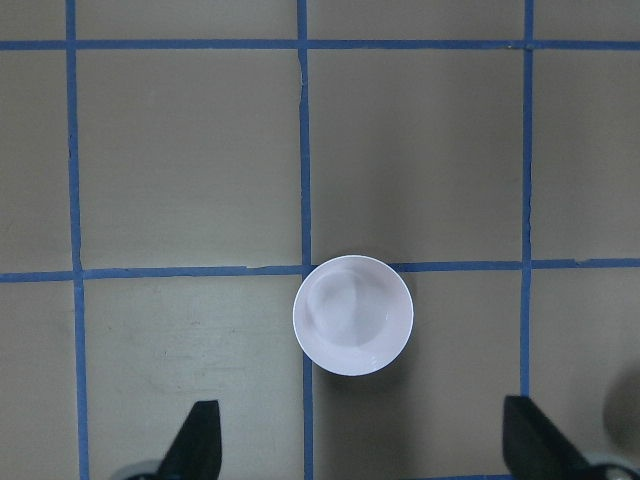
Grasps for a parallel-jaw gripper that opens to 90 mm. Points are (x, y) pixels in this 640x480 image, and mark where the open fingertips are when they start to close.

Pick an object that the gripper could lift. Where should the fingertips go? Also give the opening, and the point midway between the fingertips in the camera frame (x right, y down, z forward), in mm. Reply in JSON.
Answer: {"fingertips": [[370, 298], [408, 277]], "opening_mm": 46, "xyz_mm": [70, 48, 486]}

